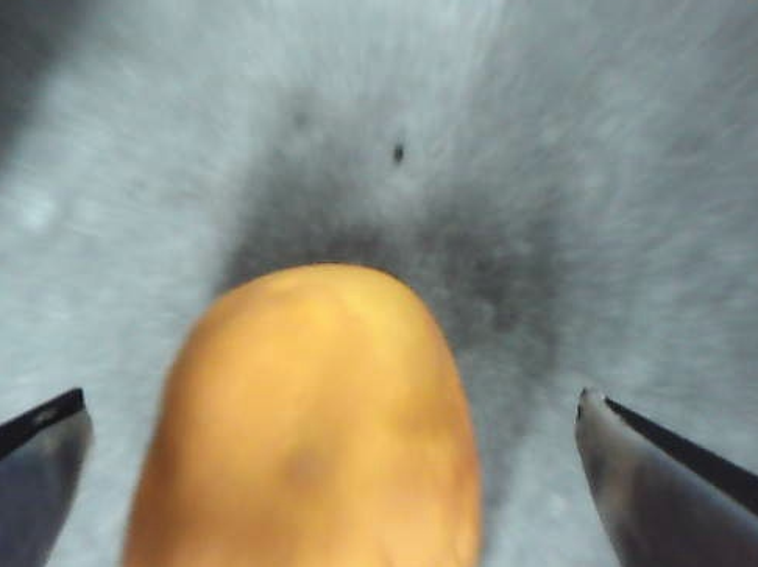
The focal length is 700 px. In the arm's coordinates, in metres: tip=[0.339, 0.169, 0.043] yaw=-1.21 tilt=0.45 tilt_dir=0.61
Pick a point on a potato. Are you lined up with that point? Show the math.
Potato: pixel (309, 446)
Spot straight below the gripper: (334, 407)
Offset right in the image: about 0.000 m
Offset up in the image: about -0.001 m
Image right, in the arm's axes = (cos(yaw), sin(yaw)) = (cos(-1.21), sin(-1.21)) = (0.353, -0.936)
Image up, in the arm's axes = (-sin(yaw), cos(yaw)) = (0.936, 0.353)
Move = offset right * image right + offset up * image up = 0.000 * (0.353, -0.936) + (-0.001) * (0.936, 0.353) = (-0.001, 0.000) m
Target = tip + move = (0.339, 0.169) + (-0.001, 0.000) = (0.338, 0.169) m
Distance to move = sqrt((-0.001)^2 + 0.000^2) = 0.001 m
Lined up (within 0.02 m)? 0.001 < 0.02, so yes
